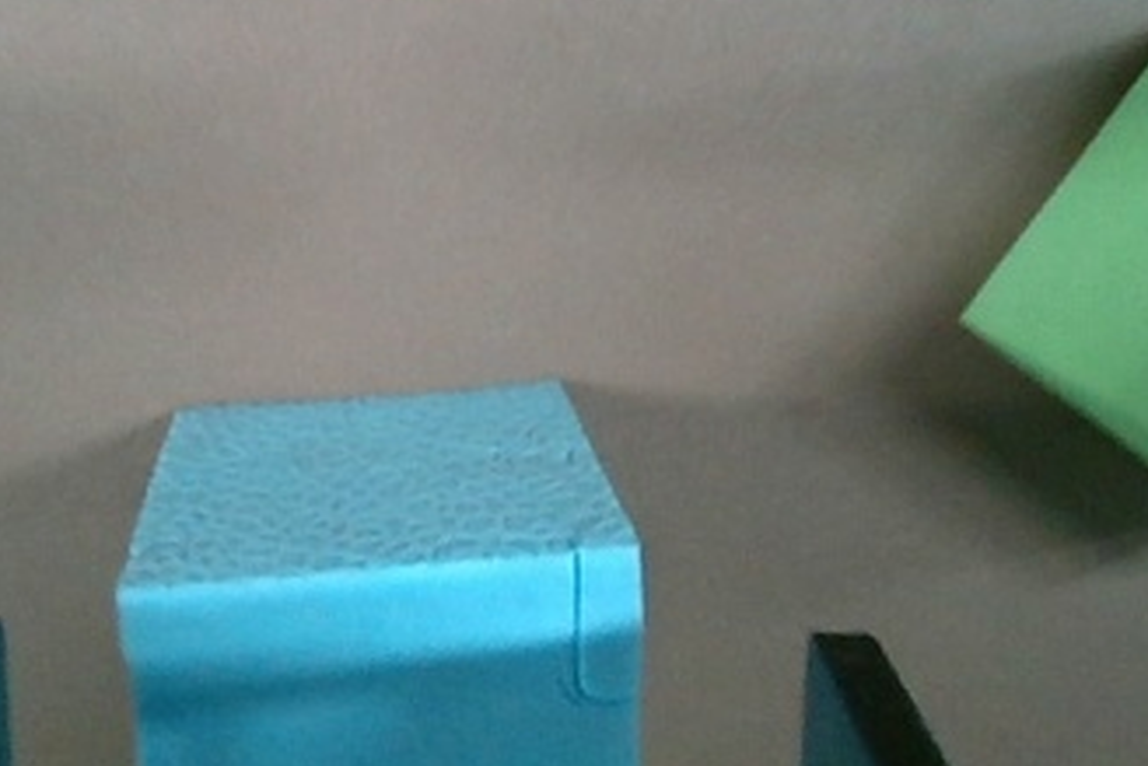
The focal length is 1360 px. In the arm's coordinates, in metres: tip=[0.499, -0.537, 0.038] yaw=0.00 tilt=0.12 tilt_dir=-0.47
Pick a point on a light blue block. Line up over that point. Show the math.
Light blue block: at (379, 592)
Going straight down, the gripper lands at: (408, 698)
Error right in the picture ≈ -0.003 m
Error up in the picture ≈ 0.023 m
Picture right, in the arm's axes = (cos(yaw), sin(yaw)) = (cos(0.00), sin(0.00)) = (1.000, 0.000)
Picture up, in the arm's axes = (-sin(yaw), cos(yaw)) = (0.000, 1.000)
Move = error right · picture right + error up · picture up = -0.003 · (1.000, 0.000) + 0.023 · (0.000, 1.000) = (-0.003, 0.023) m
Target = tip + move = (0.499, -0.537) + (-0.003, 0.023) = (0.496, -0.514) m
Length of the move = √((-0.003)² + 0.023²) = 0.023 m
Lined up before the move (within 0.02 m)? 0.023 ≥ 0.02, so no
